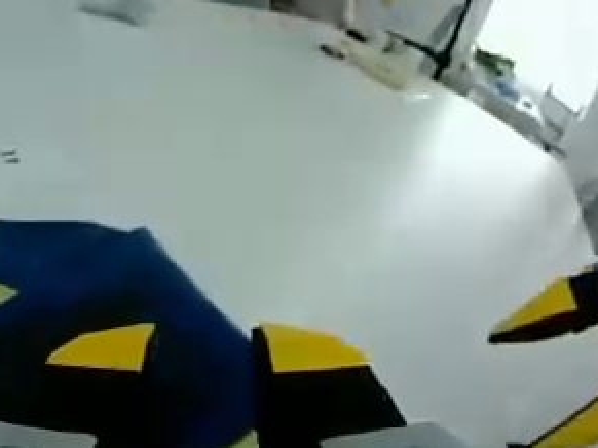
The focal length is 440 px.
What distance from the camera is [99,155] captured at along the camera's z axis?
1.093ft

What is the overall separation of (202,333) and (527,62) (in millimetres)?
5769

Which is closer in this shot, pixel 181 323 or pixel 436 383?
pixel 181 323

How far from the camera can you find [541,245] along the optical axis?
2.086ft

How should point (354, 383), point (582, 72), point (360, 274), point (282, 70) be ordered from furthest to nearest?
1. point (582, 72)
2. point (282, 70)
3. point (360, 274)
4. point (354, 383)

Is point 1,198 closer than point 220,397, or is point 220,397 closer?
point 220,397

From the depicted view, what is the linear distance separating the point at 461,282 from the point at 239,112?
0.338 meters

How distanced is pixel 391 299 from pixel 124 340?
29.1 centimetres

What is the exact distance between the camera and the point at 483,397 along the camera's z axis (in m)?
0.306

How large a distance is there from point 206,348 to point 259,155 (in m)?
0.271

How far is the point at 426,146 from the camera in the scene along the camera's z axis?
78.2cm

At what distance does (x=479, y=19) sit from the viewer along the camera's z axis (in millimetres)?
4868

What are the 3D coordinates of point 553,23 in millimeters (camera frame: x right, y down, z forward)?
(3407, -2273, 4491)

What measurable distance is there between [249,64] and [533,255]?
56.8 cm

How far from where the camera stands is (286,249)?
13.92 inches

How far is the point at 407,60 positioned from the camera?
5.209 feet

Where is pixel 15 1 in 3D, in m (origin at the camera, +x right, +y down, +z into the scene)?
(-0.451, -0.345, 0.523)

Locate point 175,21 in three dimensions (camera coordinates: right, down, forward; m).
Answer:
(-0.242, -0.403, 0.783)

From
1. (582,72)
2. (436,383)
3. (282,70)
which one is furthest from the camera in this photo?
(582,72)

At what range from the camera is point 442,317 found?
0.370 meters

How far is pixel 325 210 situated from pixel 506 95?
10.338ft

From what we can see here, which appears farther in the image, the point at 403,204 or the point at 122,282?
the point at 403,204

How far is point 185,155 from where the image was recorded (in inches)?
15.58
